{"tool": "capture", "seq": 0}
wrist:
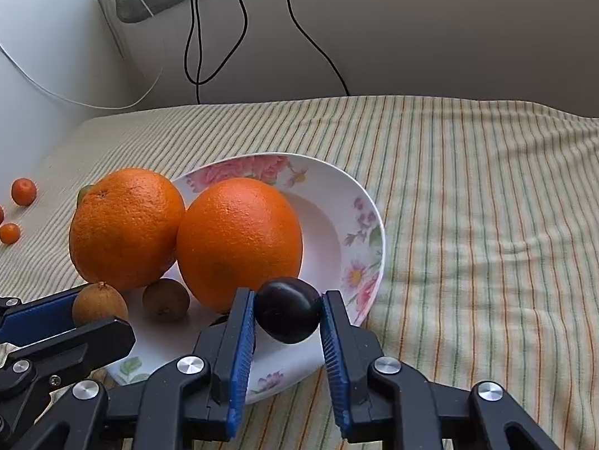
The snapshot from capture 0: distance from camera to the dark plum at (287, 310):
11.3 cm
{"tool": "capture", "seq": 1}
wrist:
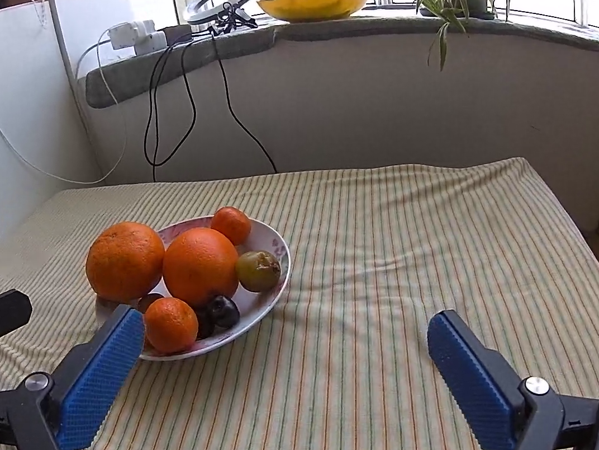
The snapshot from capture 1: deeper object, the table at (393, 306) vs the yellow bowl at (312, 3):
the yellow bowl
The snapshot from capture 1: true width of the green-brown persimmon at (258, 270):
3.5 cm
